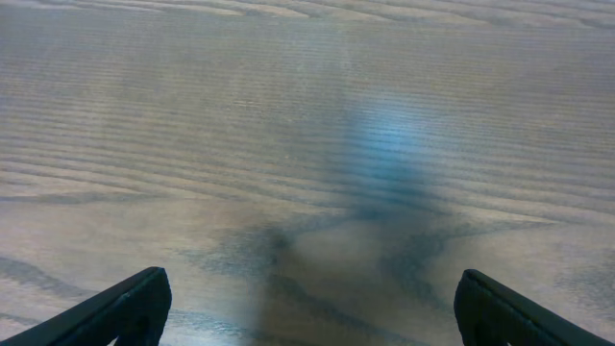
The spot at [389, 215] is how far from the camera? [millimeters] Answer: 196 mm
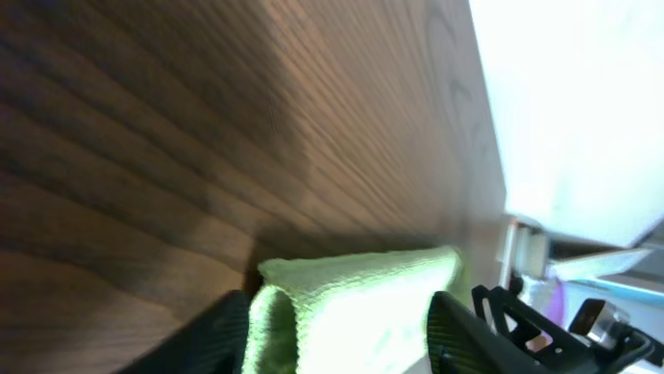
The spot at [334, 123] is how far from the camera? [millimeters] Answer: 180 mm
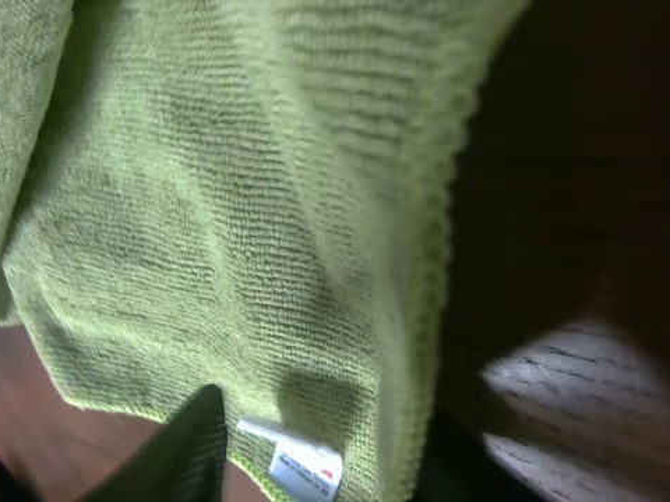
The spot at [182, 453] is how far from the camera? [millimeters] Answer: 66 mm
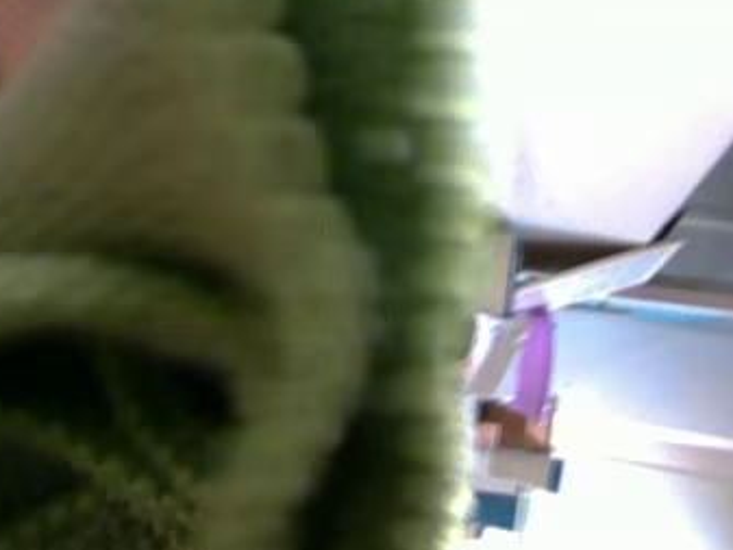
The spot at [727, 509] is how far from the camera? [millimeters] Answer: 3033 mm
